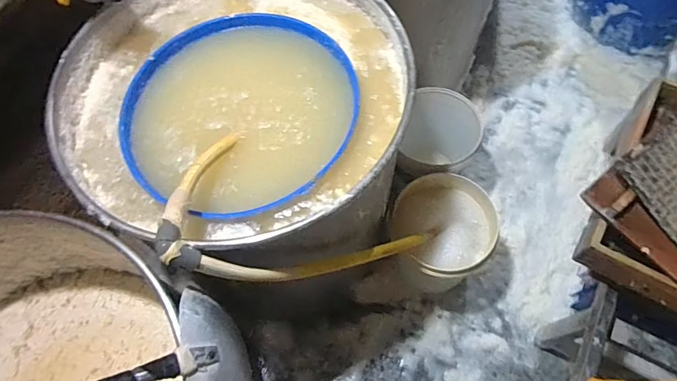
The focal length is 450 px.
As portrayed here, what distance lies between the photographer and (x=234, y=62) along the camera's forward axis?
3.644 feet

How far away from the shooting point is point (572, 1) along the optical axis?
208.7 centimetres

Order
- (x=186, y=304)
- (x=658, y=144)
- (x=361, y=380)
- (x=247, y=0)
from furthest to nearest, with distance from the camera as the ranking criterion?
(x=361, y=380)
(x=247, y=0)
(x=658, y=144)
(x=186, y=304)

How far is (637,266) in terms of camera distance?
3.294 feet

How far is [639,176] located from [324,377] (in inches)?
41.96

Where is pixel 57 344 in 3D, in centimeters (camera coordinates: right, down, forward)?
(-66.7, 36.6, 107.1)

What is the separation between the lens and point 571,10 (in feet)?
6.684

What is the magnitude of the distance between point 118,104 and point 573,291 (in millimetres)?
1490

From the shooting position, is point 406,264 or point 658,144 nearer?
point 658,144

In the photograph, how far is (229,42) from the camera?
1132mm

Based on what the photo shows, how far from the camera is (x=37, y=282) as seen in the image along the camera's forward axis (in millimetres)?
1133

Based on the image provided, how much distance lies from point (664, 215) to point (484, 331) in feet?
2.312

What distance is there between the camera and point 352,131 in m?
0.979

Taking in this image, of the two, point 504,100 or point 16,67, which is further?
point 504,100

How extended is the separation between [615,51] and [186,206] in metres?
1.937

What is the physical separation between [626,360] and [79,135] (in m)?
1.723

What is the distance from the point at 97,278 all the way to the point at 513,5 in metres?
2.015

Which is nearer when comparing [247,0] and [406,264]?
[247,0]

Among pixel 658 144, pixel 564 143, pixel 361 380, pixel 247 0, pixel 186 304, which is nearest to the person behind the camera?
pixel 186 304

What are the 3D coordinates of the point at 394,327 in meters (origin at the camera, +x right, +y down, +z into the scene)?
(0.191, 0.467, 1.537)

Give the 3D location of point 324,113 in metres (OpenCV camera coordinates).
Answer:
(-0.032, -0.178, 1.039)

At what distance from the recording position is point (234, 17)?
1141 millimetres

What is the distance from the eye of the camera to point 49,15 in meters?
1.076
